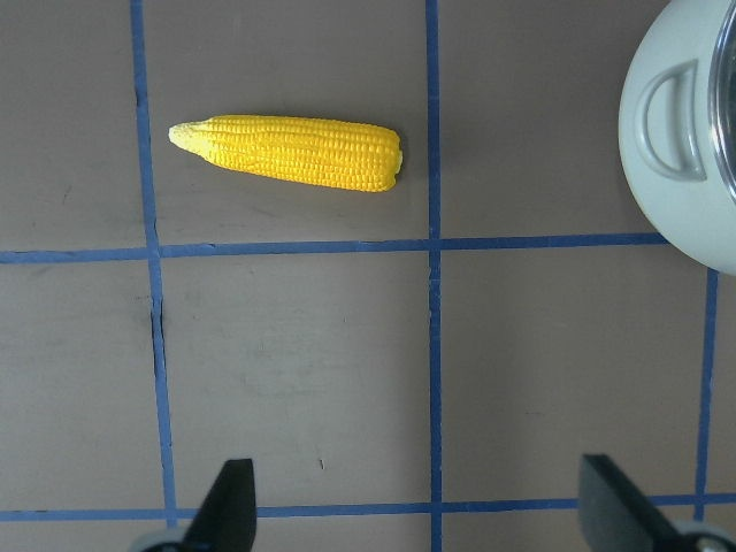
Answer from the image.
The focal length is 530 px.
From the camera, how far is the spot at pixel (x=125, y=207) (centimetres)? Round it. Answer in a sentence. Seen from the camera, the spot at pixel (x=125, y=207) lies at a depth of 45 centimetres.
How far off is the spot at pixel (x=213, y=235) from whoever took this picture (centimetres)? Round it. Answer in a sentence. The camera is separated from the spot at pixel (x=213, y=235) by 45 centimetres.
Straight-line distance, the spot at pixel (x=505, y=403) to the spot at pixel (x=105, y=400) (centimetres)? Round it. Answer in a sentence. The vector from the spot at pixel (x=505, y=403) to the spot at pixel (x=105, y=400) has a length of 35 centimetres.
